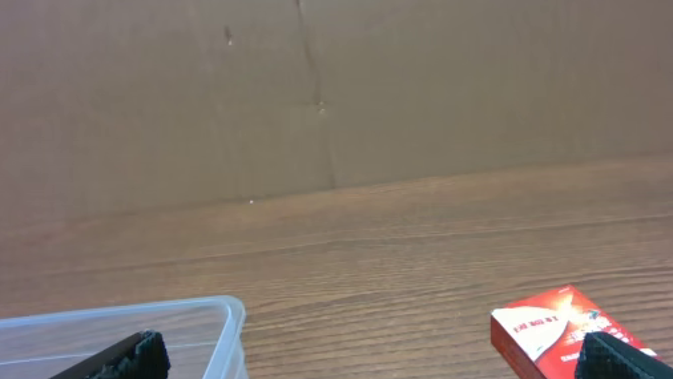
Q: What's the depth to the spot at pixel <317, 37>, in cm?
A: 56.6 cm.
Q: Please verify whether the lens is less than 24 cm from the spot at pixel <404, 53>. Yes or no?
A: No.
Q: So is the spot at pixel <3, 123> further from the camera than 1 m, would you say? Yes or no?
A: No.
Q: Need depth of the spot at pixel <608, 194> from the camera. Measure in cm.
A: 49.0 cm.
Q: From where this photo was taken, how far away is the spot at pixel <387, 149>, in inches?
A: 24.3 in.
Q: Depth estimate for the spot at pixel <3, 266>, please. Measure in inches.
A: 24.2 in.
